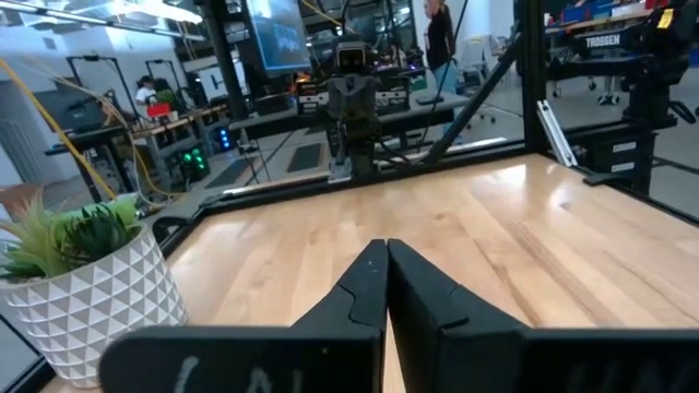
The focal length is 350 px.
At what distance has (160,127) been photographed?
4608mm

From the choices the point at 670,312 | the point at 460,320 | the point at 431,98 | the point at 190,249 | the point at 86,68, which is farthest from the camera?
the point at 86,68

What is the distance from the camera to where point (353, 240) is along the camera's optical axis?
0.535 meters

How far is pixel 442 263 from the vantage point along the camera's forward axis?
426 millimetres

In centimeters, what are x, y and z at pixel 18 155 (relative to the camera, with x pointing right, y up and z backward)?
(-436.4, 58.0, -457.1)

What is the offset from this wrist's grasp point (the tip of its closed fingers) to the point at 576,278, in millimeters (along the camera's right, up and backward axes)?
(215, -60, -243)

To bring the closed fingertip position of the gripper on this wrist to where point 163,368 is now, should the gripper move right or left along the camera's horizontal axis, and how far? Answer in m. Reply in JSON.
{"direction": "left", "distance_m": 0.029}

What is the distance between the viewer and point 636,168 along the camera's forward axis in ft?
2.429

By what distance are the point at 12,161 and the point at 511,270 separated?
6.234 metres

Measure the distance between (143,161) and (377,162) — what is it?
4.705m

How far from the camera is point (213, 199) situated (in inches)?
32.23

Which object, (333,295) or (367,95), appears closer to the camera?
(333,295)

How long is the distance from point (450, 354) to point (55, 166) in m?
6.108

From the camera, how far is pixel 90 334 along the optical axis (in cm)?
32.4

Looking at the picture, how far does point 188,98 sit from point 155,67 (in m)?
0.599

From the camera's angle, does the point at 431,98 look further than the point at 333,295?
Yes

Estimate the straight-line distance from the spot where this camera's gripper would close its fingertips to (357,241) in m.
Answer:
0.420

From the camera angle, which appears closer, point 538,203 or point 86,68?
point 538,203

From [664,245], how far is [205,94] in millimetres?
5943

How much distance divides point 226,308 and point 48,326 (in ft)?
0.551

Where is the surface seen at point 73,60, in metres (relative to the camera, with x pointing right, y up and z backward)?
(-3.589, 1.797, -4.506)

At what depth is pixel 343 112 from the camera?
0.542 meters

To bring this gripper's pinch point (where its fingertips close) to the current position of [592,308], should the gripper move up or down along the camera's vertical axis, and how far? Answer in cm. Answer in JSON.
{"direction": "down", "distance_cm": 7.7}

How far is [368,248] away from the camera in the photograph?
97 mm

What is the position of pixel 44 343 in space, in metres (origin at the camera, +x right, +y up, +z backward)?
(-0.285, -0.133, -0.324)

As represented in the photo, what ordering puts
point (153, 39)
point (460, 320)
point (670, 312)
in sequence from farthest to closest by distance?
point (153, 39) → point (670, 312) → point (460, 320)

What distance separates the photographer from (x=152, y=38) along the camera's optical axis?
5157mm
